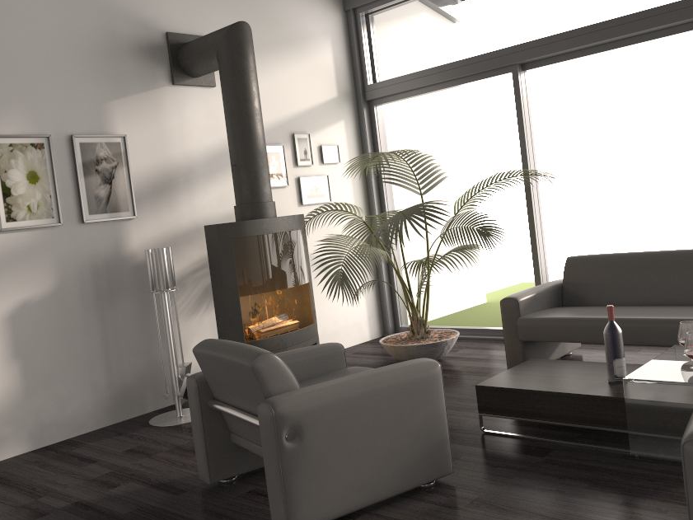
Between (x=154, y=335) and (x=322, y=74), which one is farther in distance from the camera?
(x=322, y=74)

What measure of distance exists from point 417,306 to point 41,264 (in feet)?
8.91

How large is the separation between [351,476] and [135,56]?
11.6 feet

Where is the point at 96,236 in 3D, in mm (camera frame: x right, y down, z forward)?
(-1657, -160, 4864)

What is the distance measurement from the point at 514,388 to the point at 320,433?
1.23 m

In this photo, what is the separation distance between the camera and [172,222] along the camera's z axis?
5.30m

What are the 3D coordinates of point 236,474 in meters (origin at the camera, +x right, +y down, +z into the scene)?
(-0.52, 1.02, 3.51)

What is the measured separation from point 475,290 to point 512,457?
15.9ft

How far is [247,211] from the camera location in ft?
16.6

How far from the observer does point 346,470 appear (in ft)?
9.49

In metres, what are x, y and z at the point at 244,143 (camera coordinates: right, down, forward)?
(-0.70, -0.80, 5.02)

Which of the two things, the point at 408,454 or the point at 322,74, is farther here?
the point at 322,74

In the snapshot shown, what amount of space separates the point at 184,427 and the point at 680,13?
4.23 metres

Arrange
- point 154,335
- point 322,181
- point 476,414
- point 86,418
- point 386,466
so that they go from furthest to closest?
point 322,181
point 154,335
point 86,418
point 476,414
point 386,466

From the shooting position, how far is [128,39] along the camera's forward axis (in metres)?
5.09

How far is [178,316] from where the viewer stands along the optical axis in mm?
5304

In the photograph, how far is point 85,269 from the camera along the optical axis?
4.79 metres

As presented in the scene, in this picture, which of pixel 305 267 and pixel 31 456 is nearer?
pixel 31 456

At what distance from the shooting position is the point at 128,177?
5.04m

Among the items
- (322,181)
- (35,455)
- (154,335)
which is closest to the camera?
(35,455)

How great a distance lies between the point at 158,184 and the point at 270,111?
128 cm

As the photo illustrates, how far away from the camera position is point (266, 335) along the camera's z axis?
16.8 ft

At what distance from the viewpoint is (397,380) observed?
3034mm
